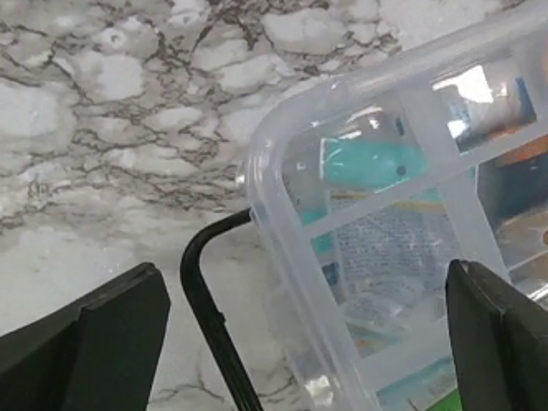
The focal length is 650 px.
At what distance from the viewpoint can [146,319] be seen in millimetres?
137

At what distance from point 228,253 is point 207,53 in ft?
0.311

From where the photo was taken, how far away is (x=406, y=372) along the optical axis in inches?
7.62

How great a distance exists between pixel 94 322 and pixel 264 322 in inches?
8.22

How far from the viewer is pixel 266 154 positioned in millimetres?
185

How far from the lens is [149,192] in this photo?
306mm

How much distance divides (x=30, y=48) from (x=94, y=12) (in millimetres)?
33

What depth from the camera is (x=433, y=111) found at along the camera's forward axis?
195mm

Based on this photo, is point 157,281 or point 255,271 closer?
point 157,281

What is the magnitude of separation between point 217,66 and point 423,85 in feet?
0.455

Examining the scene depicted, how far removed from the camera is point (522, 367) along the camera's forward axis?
3.55 inches

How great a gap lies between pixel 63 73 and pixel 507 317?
0.252 m

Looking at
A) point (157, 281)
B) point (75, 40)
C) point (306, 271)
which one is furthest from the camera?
point (75, 40)

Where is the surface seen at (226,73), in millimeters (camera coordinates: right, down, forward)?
(-22, -63, 310)

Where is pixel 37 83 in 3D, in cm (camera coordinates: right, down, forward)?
(-10.6, -5.5, 30.0)

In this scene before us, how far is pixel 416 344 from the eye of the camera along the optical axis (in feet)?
0.642

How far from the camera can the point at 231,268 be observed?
12.23 inches

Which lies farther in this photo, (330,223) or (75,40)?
(75,40)

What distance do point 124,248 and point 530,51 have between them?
196mm

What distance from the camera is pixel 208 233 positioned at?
0.882 feet

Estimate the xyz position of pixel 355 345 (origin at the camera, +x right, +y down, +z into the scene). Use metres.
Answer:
(0.025, 0.042, 0.195)

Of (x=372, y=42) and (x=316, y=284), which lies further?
(x=372, y=42)

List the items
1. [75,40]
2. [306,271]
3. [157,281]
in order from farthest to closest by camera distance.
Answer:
[75,40], [306,271], [157,281]
